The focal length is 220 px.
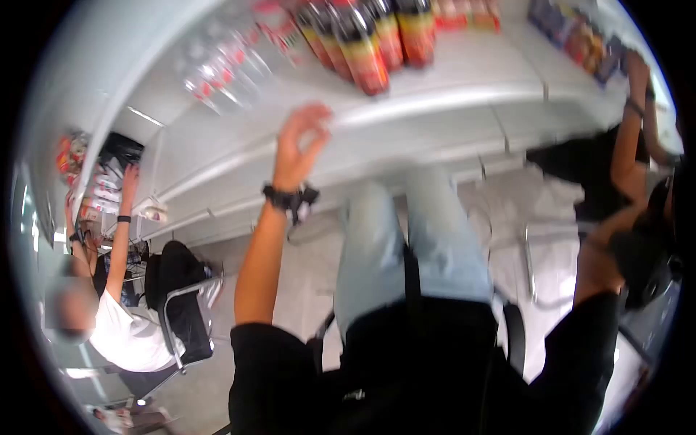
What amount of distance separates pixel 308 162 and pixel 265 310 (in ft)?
0.892

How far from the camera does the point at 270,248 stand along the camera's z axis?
34.6cm

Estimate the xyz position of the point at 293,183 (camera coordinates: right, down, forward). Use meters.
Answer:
(-0.090, -0.043, 0.334)

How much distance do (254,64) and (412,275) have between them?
24.16 inches

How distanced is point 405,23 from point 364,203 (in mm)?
441

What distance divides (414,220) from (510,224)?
76.5cm

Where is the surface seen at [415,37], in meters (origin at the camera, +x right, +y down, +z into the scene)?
(0.108, -0.295, 0.282)

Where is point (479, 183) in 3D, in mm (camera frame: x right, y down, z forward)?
(605, -128, 933)

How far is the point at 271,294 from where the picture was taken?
366 mm

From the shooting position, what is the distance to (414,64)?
0.353m

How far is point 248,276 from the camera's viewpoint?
332 millimetres

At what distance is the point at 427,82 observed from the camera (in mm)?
366

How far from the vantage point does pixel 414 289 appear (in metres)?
0.424

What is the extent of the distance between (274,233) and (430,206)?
0.359 meters

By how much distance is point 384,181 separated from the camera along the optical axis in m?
0.591

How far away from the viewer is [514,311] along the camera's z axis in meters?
0.357

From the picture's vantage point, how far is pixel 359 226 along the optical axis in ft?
1.863
